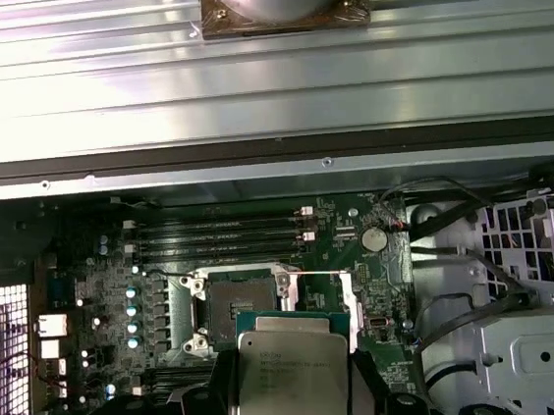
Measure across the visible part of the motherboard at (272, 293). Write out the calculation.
Real span ≈ 30.2 cm
Edges: (50, 307), (411, 285)
Span in the image = sqrt((411 - 50)^2 + (307 - 285)^2) = 362 px
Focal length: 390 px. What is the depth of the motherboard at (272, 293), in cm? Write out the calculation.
Depth = focal length * real span / span in the image = 390 * 30.2 / 362 = 32.5 cm
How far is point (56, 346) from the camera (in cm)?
30.4
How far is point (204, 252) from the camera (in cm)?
33.0
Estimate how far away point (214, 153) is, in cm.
18.5
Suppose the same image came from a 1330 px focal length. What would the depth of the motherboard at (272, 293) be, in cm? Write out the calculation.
Depth = focal length * real span / span in the image = 1330 * 30.2 / 362 = 111.0 cm
